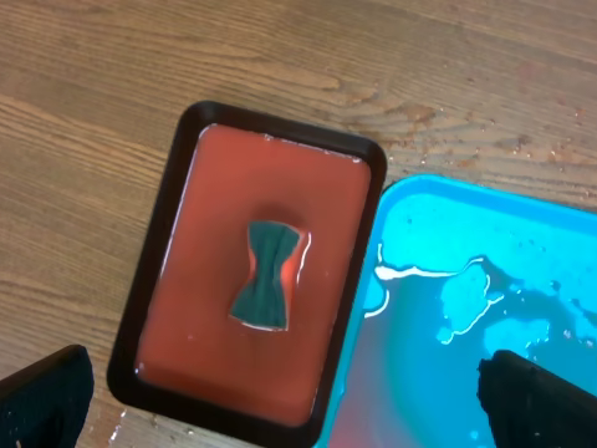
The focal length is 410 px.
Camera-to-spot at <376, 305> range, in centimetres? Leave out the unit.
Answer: 37.0
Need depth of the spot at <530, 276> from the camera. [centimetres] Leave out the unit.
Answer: 36.8
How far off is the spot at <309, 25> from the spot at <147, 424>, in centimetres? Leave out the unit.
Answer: 41.5
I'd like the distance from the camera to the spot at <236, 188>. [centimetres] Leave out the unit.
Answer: 38.4
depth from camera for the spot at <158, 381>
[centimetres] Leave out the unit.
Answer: 36.6
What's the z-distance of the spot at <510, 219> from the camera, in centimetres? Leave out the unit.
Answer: 37.4
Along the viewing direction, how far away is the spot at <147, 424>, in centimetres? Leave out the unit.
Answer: 36.6
